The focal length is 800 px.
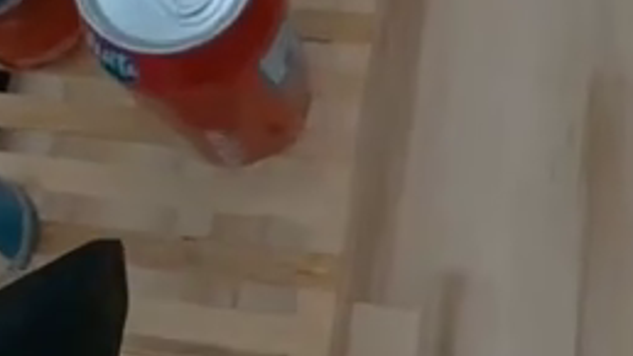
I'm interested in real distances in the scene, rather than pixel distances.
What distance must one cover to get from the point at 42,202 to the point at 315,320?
12.7 cm

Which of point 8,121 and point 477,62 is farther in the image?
point 477,62

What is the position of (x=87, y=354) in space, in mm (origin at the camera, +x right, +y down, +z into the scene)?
(-26, 20, 92)

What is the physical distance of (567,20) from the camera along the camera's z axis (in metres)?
0.515

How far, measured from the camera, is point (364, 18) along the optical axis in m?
0.349

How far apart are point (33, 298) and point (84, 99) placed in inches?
11.16

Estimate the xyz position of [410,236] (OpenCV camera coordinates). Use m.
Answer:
(0.059, 0.036, 0.493)

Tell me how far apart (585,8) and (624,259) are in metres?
0.166

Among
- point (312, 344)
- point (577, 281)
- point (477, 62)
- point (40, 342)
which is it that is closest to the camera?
point (40, 342)

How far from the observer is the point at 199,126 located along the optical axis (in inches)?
10.67

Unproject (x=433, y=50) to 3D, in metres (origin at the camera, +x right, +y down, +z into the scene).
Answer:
(0.077, -0.084, 0.519)

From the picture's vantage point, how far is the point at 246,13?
22.6 cm

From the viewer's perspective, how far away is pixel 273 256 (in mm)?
329

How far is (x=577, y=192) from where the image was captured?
0.489m

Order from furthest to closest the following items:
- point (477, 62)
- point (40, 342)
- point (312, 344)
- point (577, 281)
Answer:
point (477, 62) → point (577, 281) → point (312, 344) → point (40, 342)

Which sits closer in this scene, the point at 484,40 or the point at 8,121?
the point at 8,121

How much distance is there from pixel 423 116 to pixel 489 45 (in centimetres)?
6.6

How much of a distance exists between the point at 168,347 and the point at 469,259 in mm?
224

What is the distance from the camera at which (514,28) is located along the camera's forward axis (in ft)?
1.697

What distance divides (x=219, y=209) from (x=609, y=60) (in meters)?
0.301

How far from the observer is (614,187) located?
0.488 metres

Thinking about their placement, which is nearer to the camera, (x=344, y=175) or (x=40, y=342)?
(x=40, y=342)

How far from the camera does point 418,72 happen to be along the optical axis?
0.517 meters
